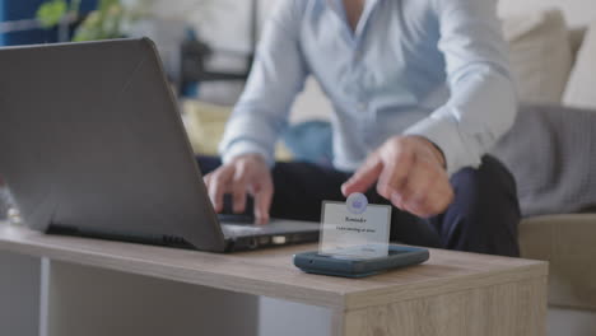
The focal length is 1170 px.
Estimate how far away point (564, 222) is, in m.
2.004
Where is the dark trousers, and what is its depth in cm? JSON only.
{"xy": [450, 229], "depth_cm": 183.4}
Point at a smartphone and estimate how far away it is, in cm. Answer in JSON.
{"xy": [361, 265], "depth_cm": 131.2}
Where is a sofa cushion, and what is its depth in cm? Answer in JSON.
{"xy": [213, 127], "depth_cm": 342.0}
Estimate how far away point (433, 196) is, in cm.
149.2
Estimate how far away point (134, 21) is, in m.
4.334
